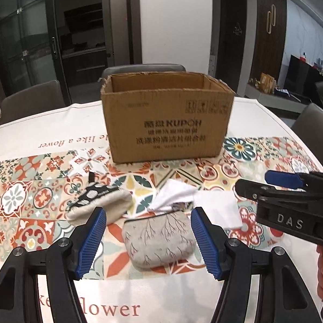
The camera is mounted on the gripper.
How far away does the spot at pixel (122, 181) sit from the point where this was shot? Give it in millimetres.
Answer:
It's roughly 309 millimetres from the lens.
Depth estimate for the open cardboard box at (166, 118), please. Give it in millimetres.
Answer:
I'd estimate 279 millimetres.
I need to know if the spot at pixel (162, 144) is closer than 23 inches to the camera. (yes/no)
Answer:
Yes
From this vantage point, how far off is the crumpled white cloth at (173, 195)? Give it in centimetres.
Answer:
The depth is 26.8 centimetres.
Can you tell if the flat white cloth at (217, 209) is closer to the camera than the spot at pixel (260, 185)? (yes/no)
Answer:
No
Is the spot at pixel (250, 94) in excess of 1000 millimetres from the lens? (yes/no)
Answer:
Yes
